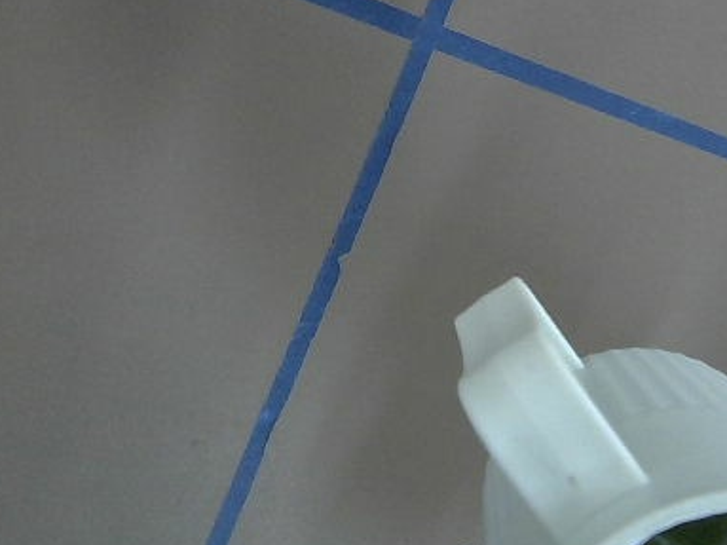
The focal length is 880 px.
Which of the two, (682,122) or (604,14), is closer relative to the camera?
(604,14)

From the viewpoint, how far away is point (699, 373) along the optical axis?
0.187 meters

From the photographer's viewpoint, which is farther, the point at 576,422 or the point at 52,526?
the point at 52,526

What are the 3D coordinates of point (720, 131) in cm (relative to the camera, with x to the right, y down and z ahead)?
(17.1, -6.7, 40.8)

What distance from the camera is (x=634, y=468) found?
141mm

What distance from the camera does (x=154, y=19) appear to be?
1.046 feet

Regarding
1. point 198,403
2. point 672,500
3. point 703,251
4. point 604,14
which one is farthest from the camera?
point 703,251

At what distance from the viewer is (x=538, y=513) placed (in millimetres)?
146

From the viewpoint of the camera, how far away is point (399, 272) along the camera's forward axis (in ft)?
1.291

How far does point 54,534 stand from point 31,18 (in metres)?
0.224

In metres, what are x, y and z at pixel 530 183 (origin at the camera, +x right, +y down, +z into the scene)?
(0.075, -0.040, 0.392)

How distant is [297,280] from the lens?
0.381 metres

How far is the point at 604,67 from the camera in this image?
375 millimetres

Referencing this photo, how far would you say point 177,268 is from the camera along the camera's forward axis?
1.195 feet

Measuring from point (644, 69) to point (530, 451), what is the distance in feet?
0.924

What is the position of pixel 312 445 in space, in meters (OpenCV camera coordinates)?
(-0.023, 0.080, 0.422)

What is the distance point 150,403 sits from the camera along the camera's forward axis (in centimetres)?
38.9

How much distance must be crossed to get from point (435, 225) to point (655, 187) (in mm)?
112

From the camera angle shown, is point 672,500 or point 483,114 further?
point 483,114

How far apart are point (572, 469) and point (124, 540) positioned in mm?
320

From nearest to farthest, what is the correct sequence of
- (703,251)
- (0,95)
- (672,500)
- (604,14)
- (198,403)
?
(672,500) → (0,95) → (604,14) → (198,403) → (703,251)

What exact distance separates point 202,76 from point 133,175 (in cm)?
4.6

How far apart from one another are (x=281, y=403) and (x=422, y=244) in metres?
0.096
